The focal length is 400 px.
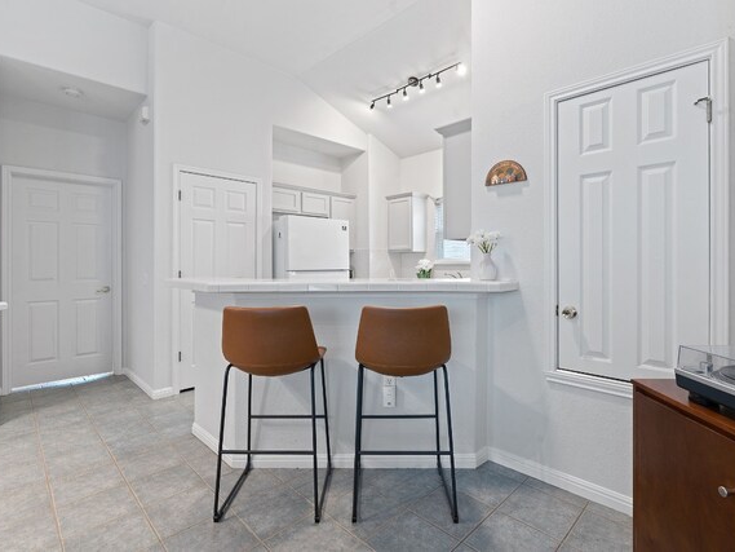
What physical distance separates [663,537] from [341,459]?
61.6 inches

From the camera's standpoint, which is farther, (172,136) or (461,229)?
(172,136)

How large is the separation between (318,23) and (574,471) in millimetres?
4220

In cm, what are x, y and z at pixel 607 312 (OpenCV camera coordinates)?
(119, 18, 193)

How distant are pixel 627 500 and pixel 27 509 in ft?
9.40

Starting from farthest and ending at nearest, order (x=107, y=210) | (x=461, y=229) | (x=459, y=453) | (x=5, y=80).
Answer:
(x=107, y=210) > (x=5, y=80) > (x=461, y=229) > (x=459, y=453)

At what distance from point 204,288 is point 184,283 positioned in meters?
0.30

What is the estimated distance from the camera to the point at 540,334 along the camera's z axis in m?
2.16

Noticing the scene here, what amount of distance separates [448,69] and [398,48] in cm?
55

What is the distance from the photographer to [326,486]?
6.80 ft

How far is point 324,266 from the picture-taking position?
4715 millimetres

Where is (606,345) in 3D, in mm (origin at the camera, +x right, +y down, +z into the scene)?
(1187, 347, 1937)

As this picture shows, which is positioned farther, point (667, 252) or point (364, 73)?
point (364, 73)

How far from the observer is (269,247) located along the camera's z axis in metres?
4.39

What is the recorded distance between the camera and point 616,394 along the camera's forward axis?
189 cm

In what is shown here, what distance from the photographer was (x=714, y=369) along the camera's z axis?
105 cm

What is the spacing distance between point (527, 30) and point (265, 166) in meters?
2.93

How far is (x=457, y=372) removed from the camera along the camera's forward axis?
2.26 meters

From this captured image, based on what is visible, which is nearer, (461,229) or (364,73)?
(461,229)

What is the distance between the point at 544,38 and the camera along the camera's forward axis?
2.12 m

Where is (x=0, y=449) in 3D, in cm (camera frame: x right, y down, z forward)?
(-234, 111, 258)

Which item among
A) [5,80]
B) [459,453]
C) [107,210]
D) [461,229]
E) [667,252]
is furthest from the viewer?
[107,210]

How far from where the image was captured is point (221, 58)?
157 inches
